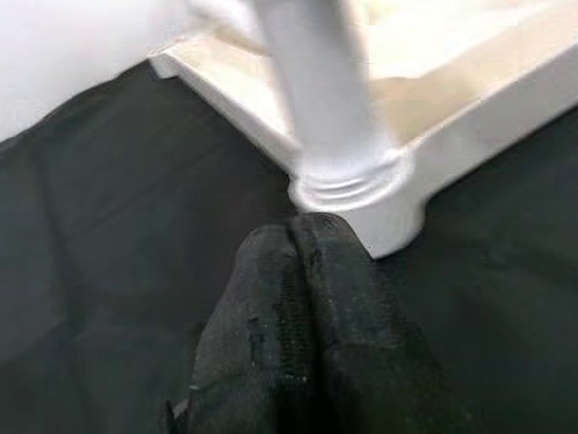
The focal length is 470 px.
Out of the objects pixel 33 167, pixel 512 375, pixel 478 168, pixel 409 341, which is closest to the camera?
pixel 409 341

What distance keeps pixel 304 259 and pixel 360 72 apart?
0.13 m

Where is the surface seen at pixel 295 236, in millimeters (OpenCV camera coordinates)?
(1, 3, 84)

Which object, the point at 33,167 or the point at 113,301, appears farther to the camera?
the point at 33,167

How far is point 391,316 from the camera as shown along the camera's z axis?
2.56 inches

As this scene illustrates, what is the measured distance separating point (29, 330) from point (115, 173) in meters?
0.18

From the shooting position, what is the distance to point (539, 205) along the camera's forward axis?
227 mm

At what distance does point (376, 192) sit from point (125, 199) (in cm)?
26.0

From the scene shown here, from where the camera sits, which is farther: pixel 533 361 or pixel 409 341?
pixel 533 361

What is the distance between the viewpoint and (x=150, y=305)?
0.930 feet

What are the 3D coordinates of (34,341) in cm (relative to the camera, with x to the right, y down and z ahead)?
(-16.4, 8.1, 29.7)

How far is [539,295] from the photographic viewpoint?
0.20 metres

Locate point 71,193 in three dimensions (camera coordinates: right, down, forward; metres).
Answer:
(-0.211, -0.023, 0.442)

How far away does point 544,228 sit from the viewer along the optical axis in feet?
0.72

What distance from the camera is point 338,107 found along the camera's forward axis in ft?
0.62

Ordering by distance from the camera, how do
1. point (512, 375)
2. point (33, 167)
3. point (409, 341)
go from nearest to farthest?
point (409, 341), point (512, 375), point (33, 167)

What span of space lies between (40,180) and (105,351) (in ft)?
1.00

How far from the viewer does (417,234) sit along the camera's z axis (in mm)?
235

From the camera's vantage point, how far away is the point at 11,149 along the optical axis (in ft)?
2.00

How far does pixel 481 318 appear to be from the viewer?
19.9cm

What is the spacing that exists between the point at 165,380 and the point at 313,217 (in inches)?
7.19

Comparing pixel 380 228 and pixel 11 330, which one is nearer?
pixel 380 228

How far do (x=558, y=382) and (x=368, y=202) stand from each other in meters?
0.09
